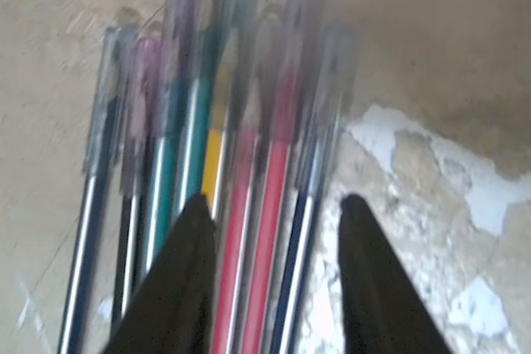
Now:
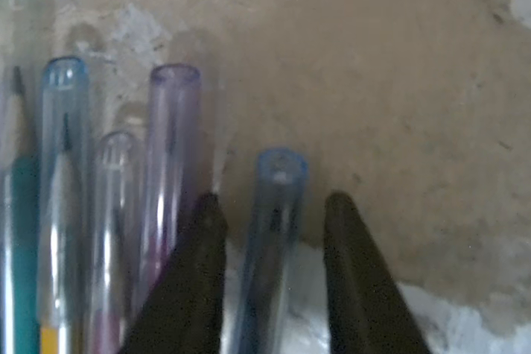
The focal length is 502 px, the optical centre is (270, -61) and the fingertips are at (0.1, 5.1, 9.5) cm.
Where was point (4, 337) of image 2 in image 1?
[186, 138]
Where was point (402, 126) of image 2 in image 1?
[445, 29]
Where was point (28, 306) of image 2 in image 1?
[204, 119]
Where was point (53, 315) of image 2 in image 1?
[219, 125]
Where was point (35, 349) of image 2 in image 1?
[204, 146]
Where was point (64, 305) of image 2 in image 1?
[226, 119]
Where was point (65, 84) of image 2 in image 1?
out of view
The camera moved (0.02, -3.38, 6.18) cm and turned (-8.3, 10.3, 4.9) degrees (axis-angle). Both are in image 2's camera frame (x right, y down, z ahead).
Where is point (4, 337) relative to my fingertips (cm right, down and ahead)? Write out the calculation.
In image 1: (186, 138)
Lens distortion: small
Corrected for the turn = (186, 138) rotated by (8.3, -10.3, -4.9) degrees = (110, 75)
Shift in y = 75 - 337 = -262 px
Pixels from centre = 75 - (-61) = 136 px
Depth = (focal length * move down - pixels from centre * move ahead) / shift = (502 * (-3.38) - 136 * 6.18) / (-262) = (-1696.76 - 840.48) / (-262) = -2537.24 / (-262) = 9.7 cm
Right of the camera ~ -5.2 cm
Down from the camera ~ 7.2 cm
Offset = (right, down, depth) - fingertips = (-5.2, 7.2, 9.7) - (0.1, 5.1, 9.5) = (-5.3, 2.1, 0.2) cm
Between the fingers? no
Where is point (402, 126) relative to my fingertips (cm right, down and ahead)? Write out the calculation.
In image 1: (445, 29)
Lens distortion: small
Corrected for the turn = (445, 29) rotated by (8.3, -10.3, -4.9) degrees = (351, -58)
Shift in y = -58 - 126 = -184 px
Pixels from centre = -58 - (-61) = 3 px
Depth = (focal length * move down - pixels from centre * move ahead) / shift = (502 * (-3.38) - 3 * 6.18) / (-184) = (-1696.76 - 18.54) / (-184) = -1715.3 / (-184) = 9.3 cm
Right of the camera ~ 2.5 cm
Down from the camera ~ 3.2 cm
Offset = (right, down, depth) - fingertips = (2.5, 3.2, 9.3) - (0.1, 5.1, 9.5) = (2.4, -1.9, -0.2) cm
Between the fingers? maybe
